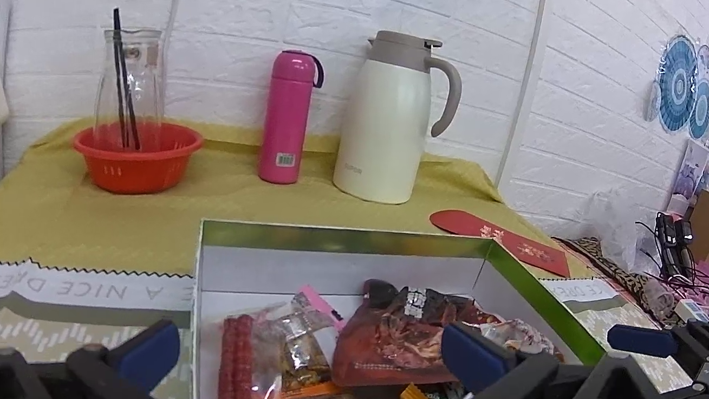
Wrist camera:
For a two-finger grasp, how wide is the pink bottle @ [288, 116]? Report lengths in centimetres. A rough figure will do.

around 6 centimetres

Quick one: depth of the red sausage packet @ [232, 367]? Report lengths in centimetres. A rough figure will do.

around 22 centimetres

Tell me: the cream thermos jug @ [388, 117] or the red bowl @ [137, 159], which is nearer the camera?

the red bowl

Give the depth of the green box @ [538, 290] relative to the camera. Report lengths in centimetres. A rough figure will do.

around 31 centimetres

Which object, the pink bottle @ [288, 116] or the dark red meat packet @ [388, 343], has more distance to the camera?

the pink bottle

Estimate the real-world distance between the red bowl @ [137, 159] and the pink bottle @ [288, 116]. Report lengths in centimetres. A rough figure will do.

around 23 centimetres

